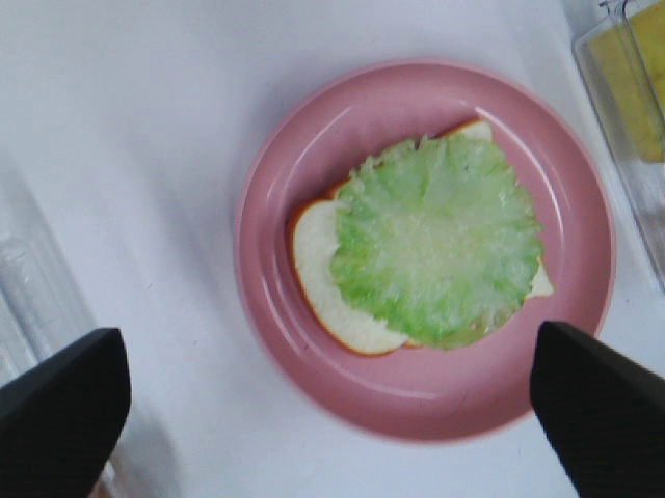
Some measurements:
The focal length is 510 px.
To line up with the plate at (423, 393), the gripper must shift right.
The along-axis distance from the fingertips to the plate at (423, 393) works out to 13.8 centimeters.
